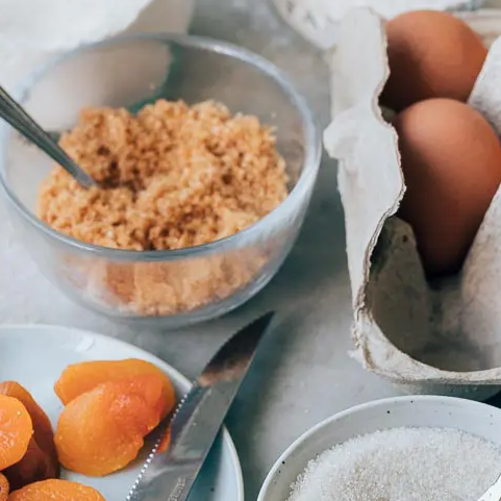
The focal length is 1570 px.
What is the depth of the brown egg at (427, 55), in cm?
48.5
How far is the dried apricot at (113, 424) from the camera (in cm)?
43.5
